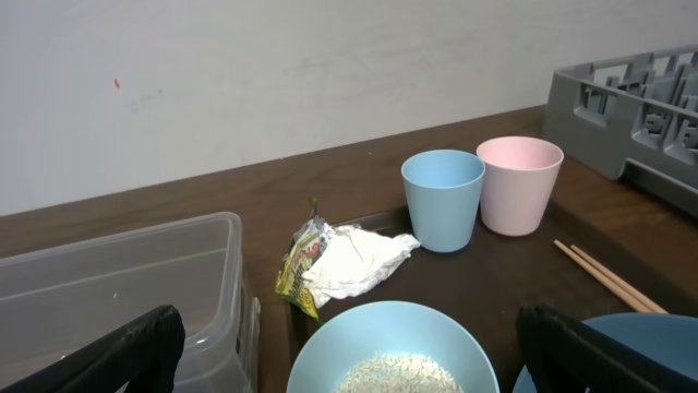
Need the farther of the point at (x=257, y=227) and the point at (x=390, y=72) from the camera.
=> the point at (x=390, y=72)
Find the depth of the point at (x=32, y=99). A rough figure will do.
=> 50 cm
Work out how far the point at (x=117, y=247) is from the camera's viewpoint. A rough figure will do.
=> 28 cm
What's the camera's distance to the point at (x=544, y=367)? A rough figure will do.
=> 8 cm
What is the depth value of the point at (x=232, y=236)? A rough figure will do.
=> 26 cm
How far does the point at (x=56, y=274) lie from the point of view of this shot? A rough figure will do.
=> 28 cm
